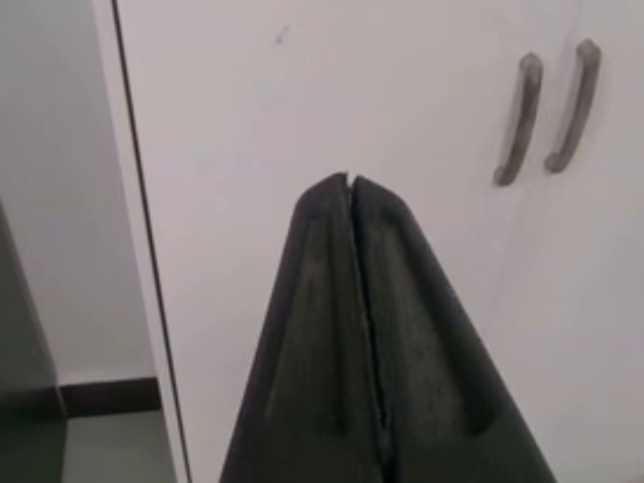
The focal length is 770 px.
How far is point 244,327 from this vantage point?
574 mm

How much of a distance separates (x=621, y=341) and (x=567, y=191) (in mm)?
204

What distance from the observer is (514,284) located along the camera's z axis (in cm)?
59.6

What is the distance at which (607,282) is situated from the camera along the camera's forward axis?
0.613 m

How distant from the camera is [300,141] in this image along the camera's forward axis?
0.463 metres

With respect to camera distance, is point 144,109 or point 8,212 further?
point 8,212

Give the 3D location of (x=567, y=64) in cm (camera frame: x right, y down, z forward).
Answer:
(14.3, -10.4, 46.0)

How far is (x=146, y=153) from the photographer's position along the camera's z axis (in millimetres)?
449

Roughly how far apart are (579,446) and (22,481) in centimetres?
59.6

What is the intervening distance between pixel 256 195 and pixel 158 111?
88 mm

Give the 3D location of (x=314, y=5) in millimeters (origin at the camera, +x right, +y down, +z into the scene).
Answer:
(-5, -124, 404)

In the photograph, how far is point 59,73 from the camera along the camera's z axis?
2.387 feet

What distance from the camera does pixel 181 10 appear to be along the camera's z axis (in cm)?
39.3

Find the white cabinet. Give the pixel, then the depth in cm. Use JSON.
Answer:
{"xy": [314, 85], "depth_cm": 43.8}

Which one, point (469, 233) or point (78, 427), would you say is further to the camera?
point (78, 427)

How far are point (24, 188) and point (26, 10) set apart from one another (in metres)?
0.207

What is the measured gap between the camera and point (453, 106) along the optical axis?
1.525 feet

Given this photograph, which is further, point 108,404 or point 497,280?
point 108,404
